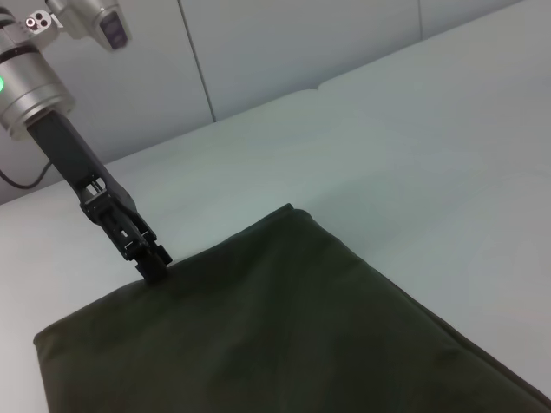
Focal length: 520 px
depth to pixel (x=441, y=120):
61 centimetres.
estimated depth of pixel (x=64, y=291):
49 centimetres.
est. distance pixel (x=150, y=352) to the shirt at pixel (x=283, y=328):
10 centimetres.
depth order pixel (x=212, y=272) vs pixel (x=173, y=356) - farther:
Pixel (x=212, y=272).
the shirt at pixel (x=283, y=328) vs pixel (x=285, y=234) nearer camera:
The shirt at pixel (x=283, y=328).
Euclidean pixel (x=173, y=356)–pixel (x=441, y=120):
41 centimetres.
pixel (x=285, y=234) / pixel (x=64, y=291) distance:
21 centimetres.
